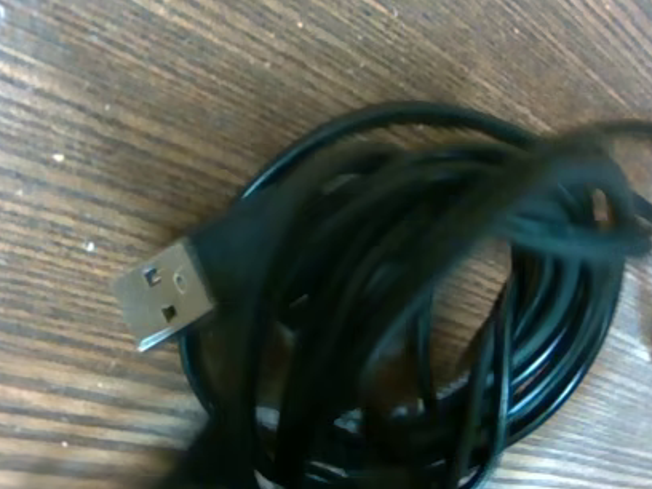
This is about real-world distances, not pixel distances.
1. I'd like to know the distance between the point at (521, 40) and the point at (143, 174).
3.1 inches.
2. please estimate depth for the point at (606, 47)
4.5 inches.
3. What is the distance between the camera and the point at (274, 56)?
3.3 inches.
